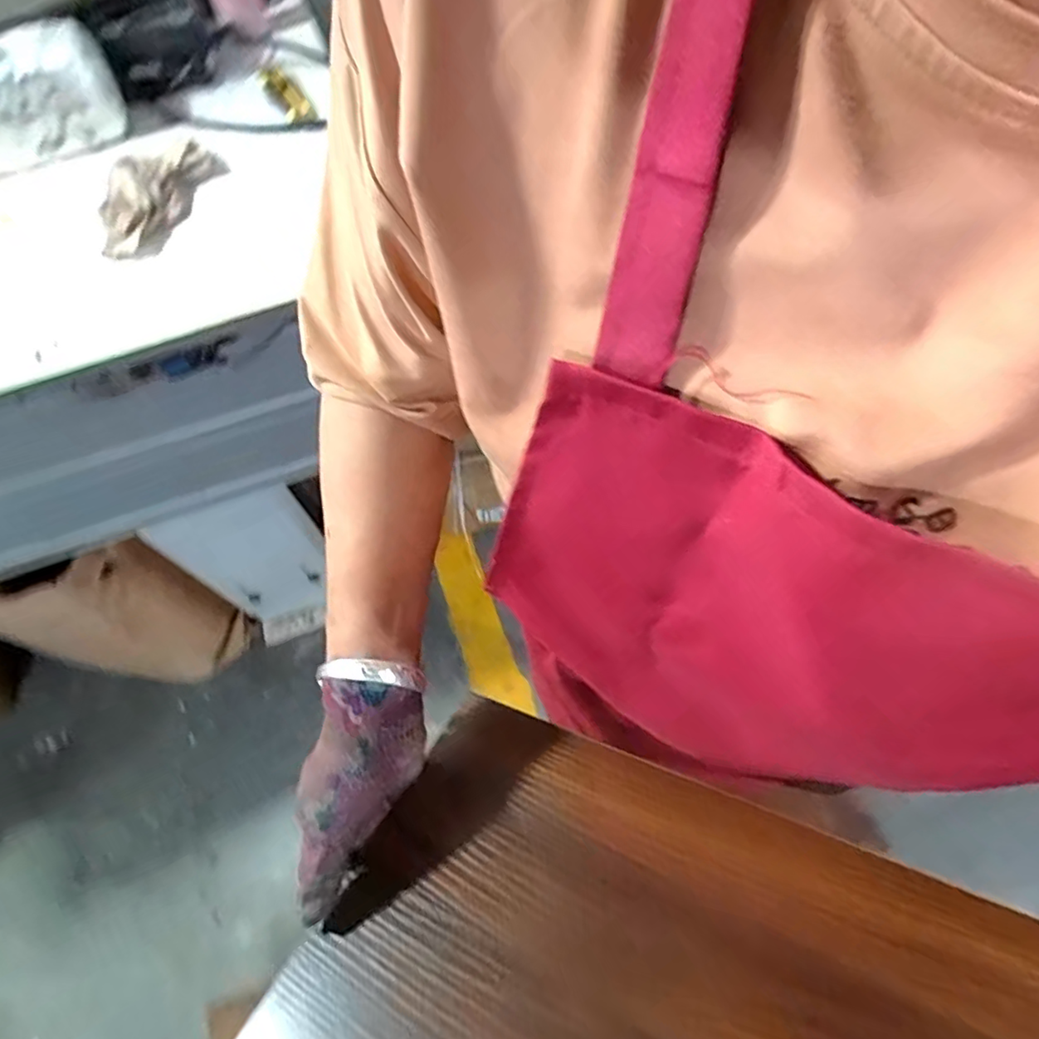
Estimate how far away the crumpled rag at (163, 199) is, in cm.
70.2
